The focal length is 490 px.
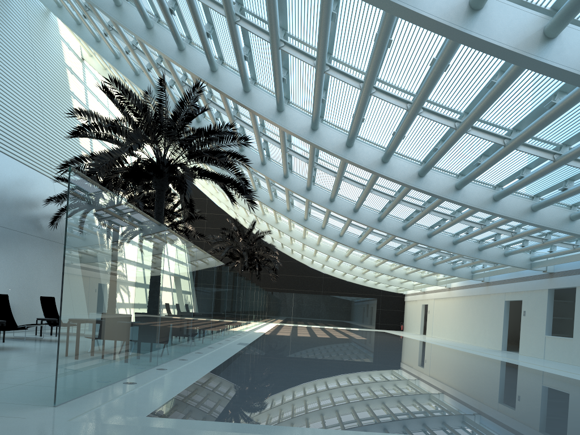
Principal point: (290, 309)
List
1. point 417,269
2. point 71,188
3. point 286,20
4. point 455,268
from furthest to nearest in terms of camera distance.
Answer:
point 417,269
point 455,268
point 286,20
point 71,188

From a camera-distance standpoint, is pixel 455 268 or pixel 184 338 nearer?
pixel 184 338

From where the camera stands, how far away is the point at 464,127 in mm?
8865

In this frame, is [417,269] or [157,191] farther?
[417,269]

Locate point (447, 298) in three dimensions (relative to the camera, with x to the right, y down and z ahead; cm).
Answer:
(985, -66, 3083)

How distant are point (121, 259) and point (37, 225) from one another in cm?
1235

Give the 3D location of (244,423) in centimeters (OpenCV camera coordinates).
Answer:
(-49, 125, 537)

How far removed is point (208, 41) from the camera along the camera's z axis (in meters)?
10.9

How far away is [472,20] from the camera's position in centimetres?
595

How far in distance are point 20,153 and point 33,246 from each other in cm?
325

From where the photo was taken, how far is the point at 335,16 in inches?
300

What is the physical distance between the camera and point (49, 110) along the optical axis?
19843mm

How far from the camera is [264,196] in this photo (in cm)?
2433

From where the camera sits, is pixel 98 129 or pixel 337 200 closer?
pixel 98 129

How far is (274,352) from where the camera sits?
14595 mm

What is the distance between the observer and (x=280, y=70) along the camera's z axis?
10076 mm

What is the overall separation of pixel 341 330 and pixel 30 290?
23.6 meters

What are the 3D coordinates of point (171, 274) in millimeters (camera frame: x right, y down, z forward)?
(-2389, -704, 9943)

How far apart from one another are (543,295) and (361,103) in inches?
503

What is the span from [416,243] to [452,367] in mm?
6378

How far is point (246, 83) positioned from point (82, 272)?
7.74 m

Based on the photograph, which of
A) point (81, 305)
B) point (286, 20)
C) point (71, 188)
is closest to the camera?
point (71, 188)

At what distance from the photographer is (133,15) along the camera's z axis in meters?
12.2
